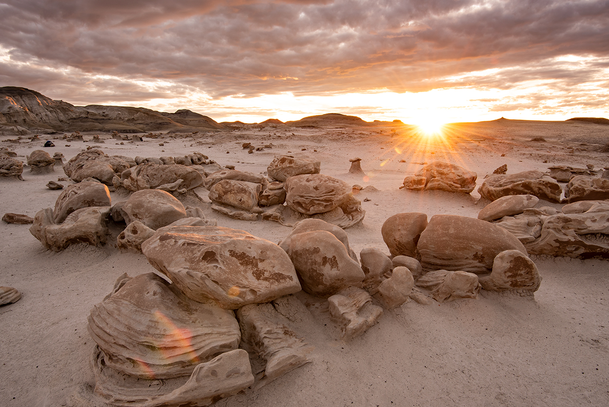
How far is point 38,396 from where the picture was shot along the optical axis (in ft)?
7.80

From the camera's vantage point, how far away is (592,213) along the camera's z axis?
416 cm

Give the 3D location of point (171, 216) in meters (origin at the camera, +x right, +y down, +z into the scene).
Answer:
(-2.13, 0.22, 5.12)

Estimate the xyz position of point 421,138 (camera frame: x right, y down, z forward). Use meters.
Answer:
(9.73, -5.37, 24.72)

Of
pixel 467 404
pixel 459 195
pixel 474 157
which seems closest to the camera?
pixel 467 404

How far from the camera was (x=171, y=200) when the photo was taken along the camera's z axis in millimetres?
5444

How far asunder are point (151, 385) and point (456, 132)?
127 ft

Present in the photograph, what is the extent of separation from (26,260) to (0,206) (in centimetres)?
370

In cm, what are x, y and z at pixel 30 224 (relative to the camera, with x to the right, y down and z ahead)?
(-514, 41, 620)

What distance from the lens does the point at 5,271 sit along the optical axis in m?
4.37

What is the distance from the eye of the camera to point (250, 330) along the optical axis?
2.59 metres

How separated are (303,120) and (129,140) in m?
58.3

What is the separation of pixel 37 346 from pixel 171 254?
5.00ft

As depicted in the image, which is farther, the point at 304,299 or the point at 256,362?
the point at 304,299

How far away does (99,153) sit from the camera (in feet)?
35.7

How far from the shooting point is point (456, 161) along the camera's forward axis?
1412 cm

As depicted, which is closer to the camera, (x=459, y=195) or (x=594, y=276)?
(x=594, y=276)

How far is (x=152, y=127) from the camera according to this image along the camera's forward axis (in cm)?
4685

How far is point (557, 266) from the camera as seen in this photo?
4043 millimetres

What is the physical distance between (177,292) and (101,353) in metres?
0.72

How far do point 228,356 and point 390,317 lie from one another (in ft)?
5.30

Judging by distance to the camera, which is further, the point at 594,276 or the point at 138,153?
the point at 138,153

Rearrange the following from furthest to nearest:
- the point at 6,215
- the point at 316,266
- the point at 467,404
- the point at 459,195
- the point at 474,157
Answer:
the point at 474,157, the point at 459,195, the point at 6,215, the point at 316,266, the point at 467,404
